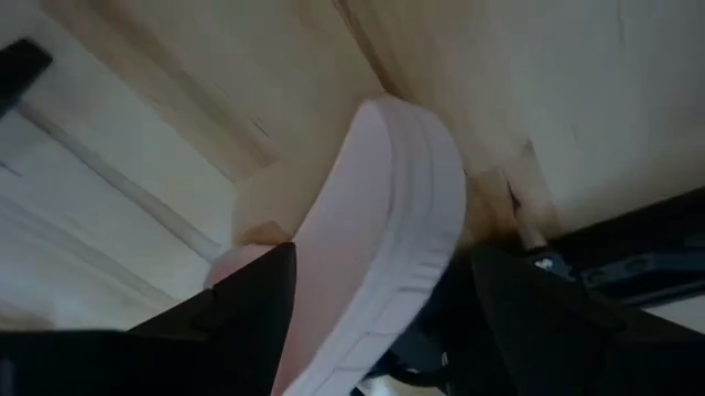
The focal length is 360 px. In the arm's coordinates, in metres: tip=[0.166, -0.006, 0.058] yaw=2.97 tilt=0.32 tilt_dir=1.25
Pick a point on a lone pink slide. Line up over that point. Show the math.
Lone pink slide: at (386, 221)
Spot straight below the gripper: (387, 263)
Error right in the picture ~ -0.001 m
Error up in the picture ~ 0.017 m
Picture right, in the arm's axes = (cos(yaw), sin(yaw)) = (cos(2.97), sin(2.97)) = (-0.985, 0.171)
Picture up, in the arm's axes = (-sin(yaw), cos(yaw)) = (-0.171, -0.985)
Move = error right * picture right + error up * picture up = -0.001 * (-0.985, 0.171) + 0.017 * (-0.171, -0.985) = (-0.002, -0.017) m
Target = tip + move = (0.166, -0.006) + (-0.002, -0.017) = (0.164, -0.023) m
Distance to move = sqrt((-0.002)**2 + (-0.017)**2) = 0.017 m
Lined up before the move (within 0.02 m)? 0.017 < 0.02, so yes
